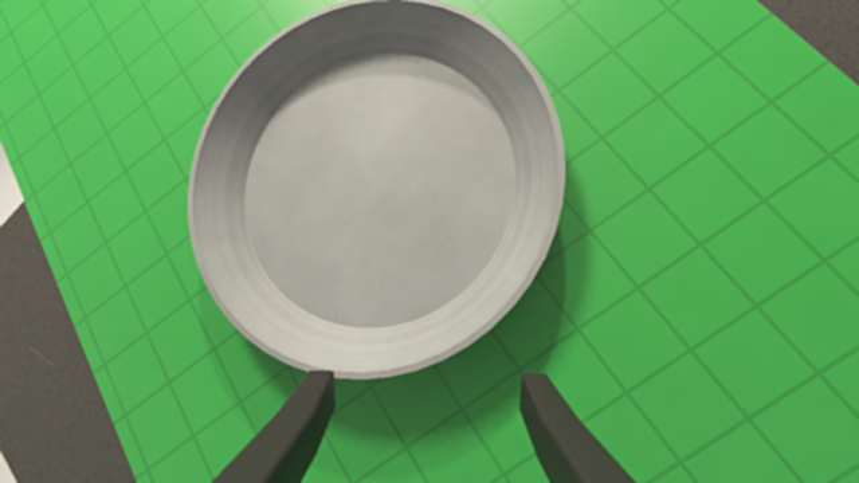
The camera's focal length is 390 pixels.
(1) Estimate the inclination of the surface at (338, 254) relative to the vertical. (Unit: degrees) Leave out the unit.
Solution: 90
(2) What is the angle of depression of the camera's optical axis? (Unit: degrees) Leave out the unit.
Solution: 75
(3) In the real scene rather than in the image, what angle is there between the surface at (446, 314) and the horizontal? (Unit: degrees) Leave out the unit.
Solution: 42
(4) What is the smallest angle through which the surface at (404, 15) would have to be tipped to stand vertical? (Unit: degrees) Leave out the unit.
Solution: 44
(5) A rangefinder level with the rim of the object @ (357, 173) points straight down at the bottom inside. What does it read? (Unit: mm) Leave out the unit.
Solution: 16
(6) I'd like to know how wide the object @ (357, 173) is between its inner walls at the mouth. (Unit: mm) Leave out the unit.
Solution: 165
